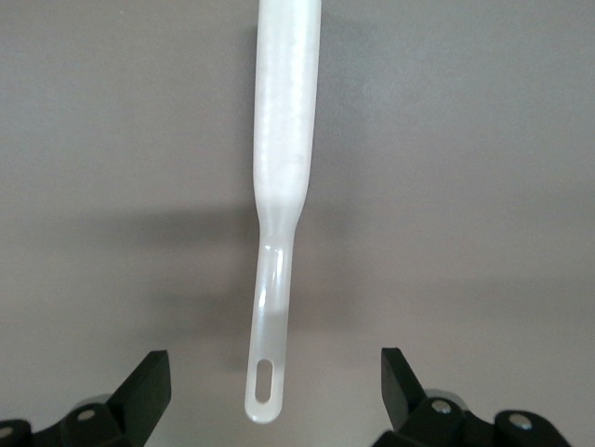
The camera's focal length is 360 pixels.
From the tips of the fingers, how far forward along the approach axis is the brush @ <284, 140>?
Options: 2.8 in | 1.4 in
2.8 in
